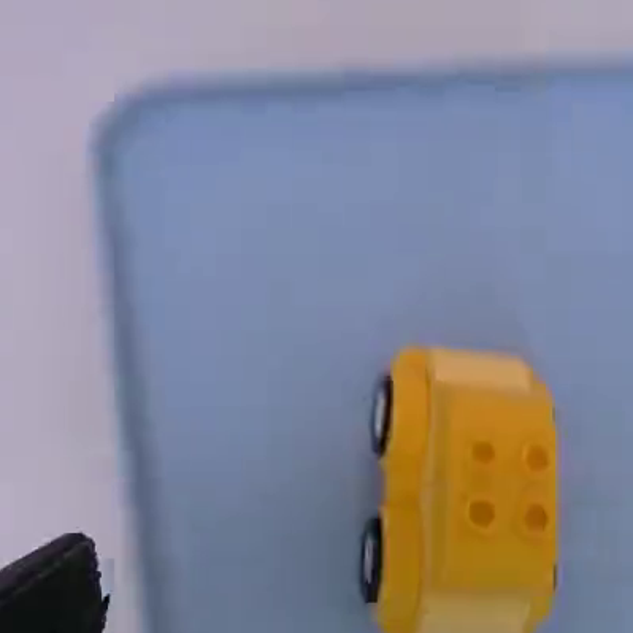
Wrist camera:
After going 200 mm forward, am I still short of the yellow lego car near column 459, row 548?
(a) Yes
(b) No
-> (b) No
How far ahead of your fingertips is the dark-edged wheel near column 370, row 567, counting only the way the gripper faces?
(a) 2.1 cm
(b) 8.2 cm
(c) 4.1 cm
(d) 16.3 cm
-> (b) 8.2 cm
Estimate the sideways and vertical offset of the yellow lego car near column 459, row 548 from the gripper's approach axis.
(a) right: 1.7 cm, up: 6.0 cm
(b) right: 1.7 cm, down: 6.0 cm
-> (b) right: 1.7 cm, down: 6.0 cm
